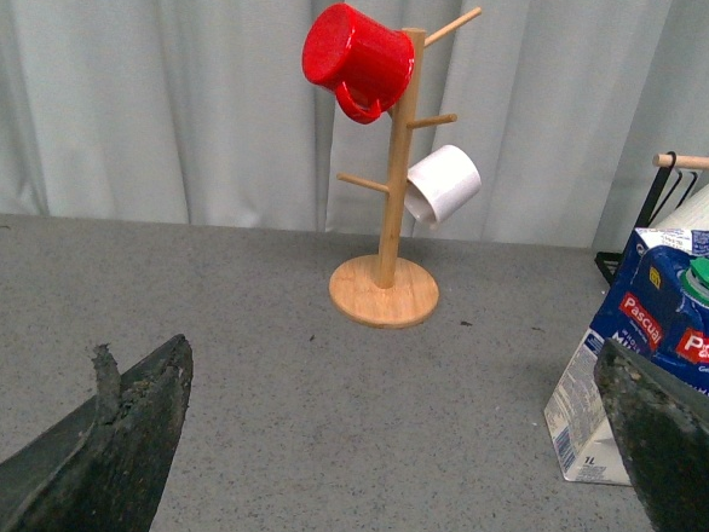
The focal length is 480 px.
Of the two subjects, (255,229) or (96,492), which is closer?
(96,492)

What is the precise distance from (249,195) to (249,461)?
38.9 centimetres

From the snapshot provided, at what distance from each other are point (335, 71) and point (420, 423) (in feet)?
1.007

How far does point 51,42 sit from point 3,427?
436 millimetres

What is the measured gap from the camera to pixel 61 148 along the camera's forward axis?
0.632 metres

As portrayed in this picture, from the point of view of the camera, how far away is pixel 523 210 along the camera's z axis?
0.691 meters

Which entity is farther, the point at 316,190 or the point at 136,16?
the point at 316,190

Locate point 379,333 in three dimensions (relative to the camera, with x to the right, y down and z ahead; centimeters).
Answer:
(2.7, 7.3, 52.8)

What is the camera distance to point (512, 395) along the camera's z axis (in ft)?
1.532

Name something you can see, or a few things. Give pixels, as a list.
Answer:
- milk carton [649,354]

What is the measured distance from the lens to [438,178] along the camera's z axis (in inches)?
19.66

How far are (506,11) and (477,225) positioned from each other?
279mm

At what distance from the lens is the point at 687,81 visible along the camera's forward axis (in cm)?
60.4

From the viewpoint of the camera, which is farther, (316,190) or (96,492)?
(316,190)

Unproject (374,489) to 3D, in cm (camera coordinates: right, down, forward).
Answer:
(1.6, 17.4, 37.7)

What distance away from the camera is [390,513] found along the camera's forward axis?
1.184 ft

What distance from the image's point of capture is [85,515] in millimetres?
65

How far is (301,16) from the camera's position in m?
0.544
